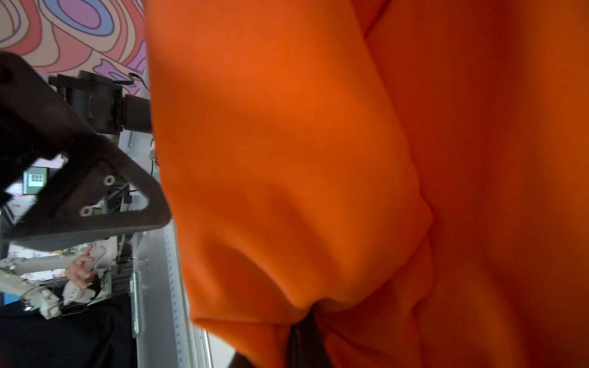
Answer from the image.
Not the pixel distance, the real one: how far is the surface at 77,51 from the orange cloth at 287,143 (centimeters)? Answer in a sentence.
The estimated distance from the orange cloth at 287,143 to the surface at 77,51 is 73.2 centimeters.
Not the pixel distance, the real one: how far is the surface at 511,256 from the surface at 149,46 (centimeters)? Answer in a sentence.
The estimated distance from the surface at 149,46 to the surface at 511,256 is 12.6 centimeters.
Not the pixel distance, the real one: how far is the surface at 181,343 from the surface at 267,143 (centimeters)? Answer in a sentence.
The estimated distance from the surface at 267,143 to the surface at 181,343 is 37.3 centimeters.
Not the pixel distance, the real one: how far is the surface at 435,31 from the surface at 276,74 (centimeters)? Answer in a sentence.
The estimated distance from the surface at 276,74 to the surface at 435,31 is 5.2 centimeters.
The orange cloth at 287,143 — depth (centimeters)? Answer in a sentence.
The distance between the lens and the orange cloth at 287,143 is 6.0 centimeters.
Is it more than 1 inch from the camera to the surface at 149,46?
Yes.
